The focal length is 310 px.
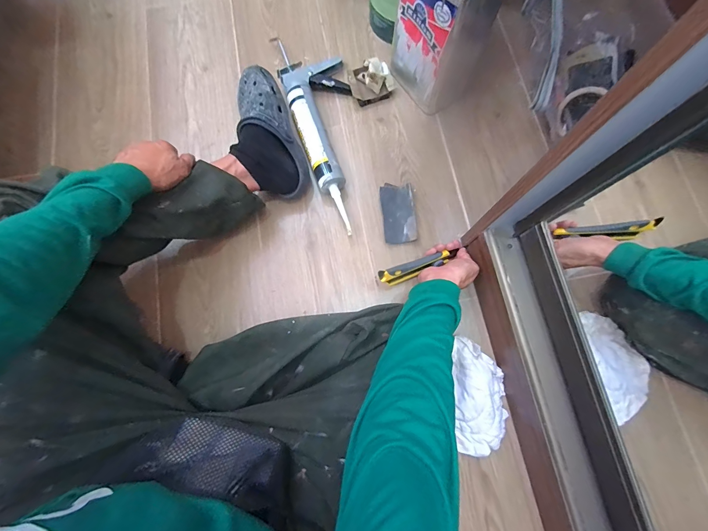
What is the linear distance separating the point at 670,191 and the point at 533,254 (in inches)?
15.09

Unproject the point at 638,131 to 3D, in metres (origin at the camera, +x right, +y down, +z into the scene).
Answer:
(0.249, -0.117, 0.274)

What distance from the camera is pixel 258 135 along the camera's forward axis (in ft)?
1.75

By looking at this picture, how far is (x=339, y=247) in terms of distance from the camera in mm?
607

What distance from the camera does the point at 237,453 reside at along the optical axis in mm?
374

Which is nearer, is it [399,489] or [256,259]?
[399,489]

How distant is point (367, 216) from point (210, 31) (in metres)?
0.57

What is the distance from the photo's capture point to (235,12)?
0.73m

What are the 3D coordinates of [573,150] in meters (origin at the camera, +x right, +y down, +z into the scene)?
(0.206, -0.108, 0.294)

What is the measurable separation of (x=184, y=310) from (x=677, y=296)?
2.527 ft

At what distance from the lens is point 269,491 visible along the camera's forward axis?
364mm

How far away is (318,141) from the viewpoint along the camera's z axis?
0.59m

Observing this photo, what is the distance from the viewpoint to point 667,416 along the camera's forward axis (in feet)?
1.74

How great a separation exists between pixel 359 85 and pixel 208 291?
0.52 meters

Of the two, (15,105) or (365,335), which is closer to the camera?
(365,335)

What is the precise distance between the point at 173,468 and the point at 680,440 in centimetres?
77.5

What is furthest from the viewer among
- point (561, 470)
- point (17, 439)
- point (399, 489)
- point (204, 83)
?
point (204, 83)

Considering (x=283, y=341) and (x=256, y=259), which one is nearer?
(x=283, y=341)

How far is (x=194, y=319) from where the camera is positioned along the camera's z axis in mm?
576

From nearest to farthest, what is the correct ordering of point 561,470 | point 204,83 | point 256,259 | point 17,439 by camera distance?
point 17,439 → point 561,470 → point 256,259 → point 204,83

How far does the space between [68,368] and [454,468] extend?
43.6 cm

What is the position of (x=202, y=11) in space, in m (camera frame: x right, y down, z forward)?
(-0.353, -0.593, 0.732)

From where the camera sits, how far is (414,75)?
24.52 inches
